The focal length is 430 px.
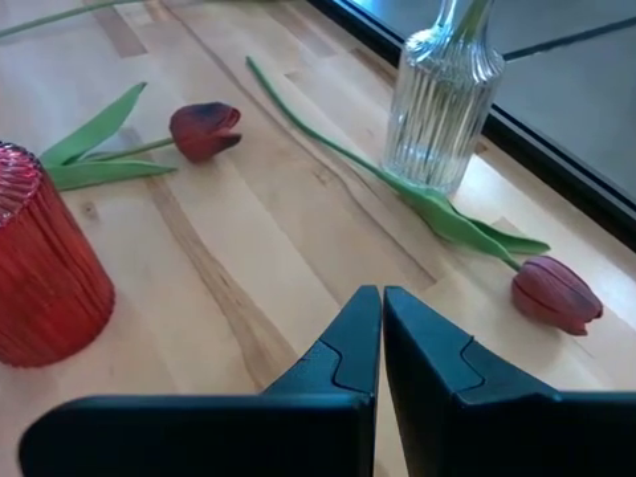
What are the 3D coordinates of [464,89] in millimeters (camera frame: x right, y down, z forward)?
(81, -83, 231)

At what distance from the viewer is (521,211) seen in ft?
0.923

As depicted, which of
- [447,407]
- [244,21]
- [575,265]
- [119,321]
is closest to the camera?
[447,407]

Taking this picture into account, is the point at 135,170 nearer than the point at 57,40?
Yes

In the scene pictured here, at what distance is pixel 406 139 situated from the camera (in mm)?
268

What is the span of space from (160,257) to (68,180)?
0.274ft

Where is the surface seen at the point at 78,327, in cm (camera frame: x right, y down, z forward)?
(-10.9, 4.1, 20.4)

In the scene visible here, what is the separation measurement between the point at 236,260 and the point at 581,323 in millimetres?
184

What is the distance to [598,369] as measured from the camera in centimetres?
21.3

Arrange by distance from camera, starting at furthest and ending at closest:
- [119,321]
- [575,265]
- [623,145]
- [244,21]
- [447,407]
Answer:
1. [623,145]
2. [244,21]
3. [575,265]
4. [119,321]
5. [447,407]

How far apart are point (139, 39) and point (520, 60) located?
2.214m

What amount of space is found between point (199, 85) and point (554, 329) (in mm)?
315

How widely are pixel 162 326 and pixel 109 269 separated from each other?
0.161 ft

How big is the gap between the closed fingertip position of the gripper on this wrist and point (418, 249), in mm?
156

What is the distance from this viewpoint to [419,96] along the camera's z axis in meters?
0.243

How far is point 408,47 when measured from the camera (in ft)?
0.791

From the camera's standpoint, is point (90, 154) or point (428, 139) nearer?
point (428, 139)

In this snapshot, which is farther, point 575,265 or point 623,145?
point 623,145

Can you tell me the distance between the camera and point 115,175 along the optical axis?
0.924ft

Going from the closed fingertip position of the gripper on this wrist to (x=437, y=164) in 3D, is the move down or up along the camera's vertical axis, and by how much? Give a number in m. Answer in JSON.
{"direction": "up", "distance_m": 0.064}

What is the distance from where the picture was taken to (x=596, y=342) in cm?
22.2

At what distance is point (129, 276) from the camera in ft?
0.789

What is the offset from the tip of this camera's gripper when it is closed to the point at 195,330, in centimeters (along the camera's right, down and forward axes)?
(-8.0, 2.9, 11.3)

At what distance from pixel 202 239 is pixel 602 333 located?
0.233 meters

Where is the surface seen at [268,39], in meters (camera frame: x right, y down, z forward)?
(-0.047, -0.190, 0.410)

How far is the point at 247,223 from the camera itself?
266 mm

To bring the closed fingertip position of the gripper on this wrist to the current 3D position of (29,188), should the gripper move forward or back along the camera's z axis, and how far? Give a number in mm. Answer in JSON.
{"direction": "forward", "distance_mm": 52}
